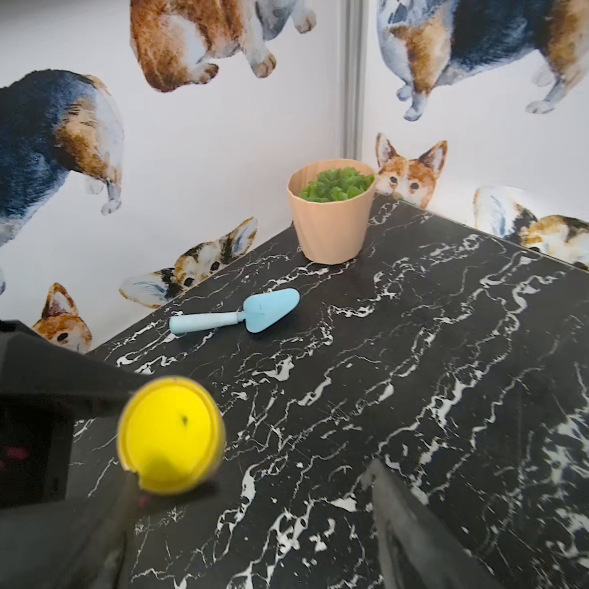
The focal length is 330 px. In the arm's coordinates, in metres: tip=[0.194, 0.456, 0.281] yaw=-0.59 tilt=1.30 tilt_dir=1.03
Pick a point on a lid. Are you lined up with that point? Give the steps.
Lid: pixel (170, 438)
Going straight down, the gripper lands: below the image
Error right in the image ≈ -0.025 m
Error up in the image ≈ 0.010 m
Image right, in the arm's axes = (cos(yaw), sin(yaw)) = (cos(-0.59), sin(-0.59)) = (0.831, -0.556)
Image up, in the arm's axes = (-sin(yaw), cos(yaw)) = (0.556, 0.831)
Move = error right × image right + error up × image up = -0.025 × (0.831, -0.556) + 0.010 × (0.556, 0.831) = (-0.015, 0.022) m
Goal = tip + move = (0.194, 0.456) + (-0.015, 0.022) = (0.179, 0.478) m
Distance to move = √((-0.015)² + 0.022²) = 0.027 m
Lined up (within 0.02 m)? 0.027 ≥ 0.02, so no
